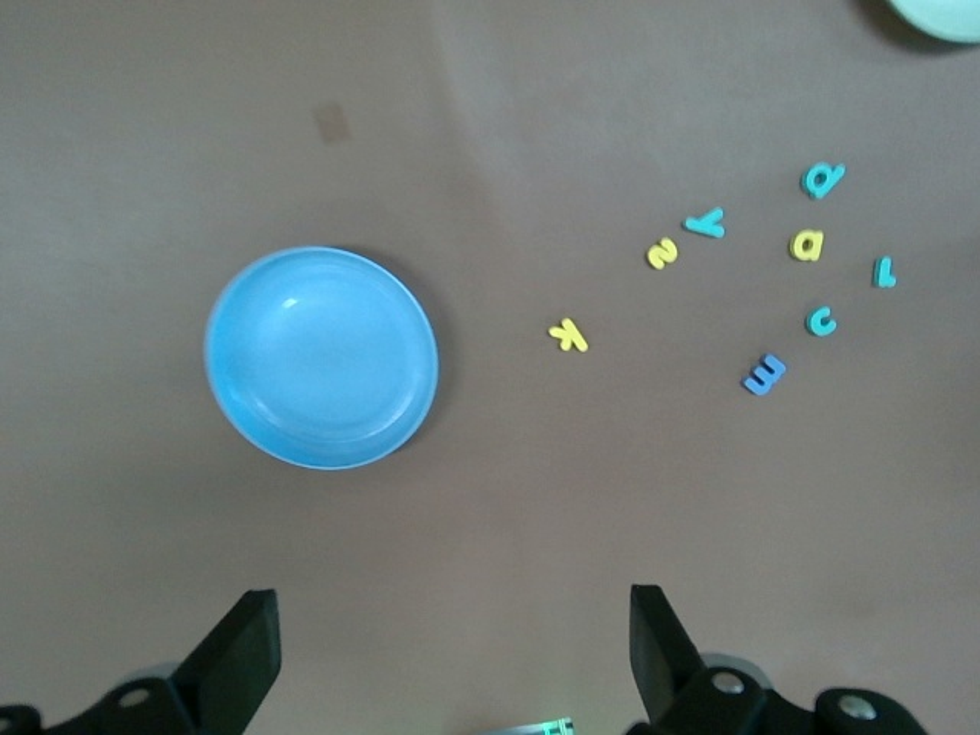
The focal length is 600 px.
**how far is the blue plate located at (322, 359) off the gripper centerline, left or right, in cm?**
14.5 left

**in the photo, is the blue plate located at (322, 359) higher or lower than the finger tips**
higher

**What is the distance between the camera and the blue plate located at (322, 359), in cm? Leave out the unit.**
53.1

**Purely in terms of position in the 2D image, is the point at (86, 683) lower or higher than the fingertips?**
lower

